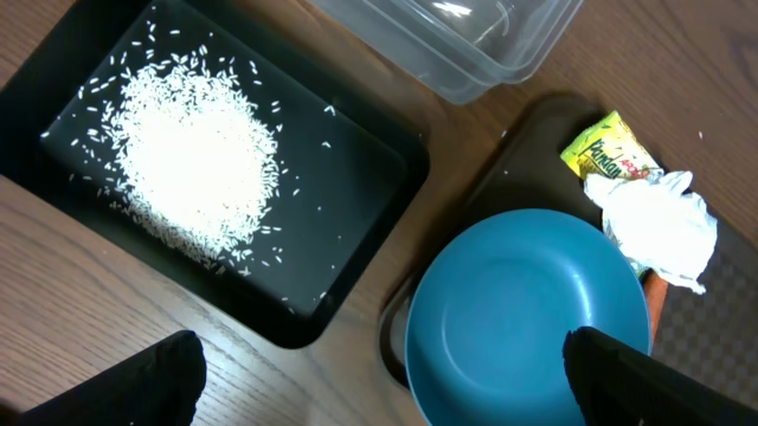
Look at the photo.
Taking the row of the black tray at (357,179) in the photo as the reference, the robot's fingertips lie below it.
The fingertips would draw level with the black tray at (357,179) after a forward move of 23.4cm.
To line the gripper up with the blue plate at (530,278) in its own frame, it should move 13.2cm right and 12.9cm down.
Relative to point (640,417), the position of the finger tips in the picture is higher.
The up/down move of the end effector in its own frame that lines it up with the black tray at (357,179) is 4.4cm down.
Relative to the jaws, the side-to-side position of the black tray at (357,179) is 2.1cm left.
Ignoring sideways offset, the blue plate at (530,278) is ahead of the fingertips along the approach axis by 21.0cm.
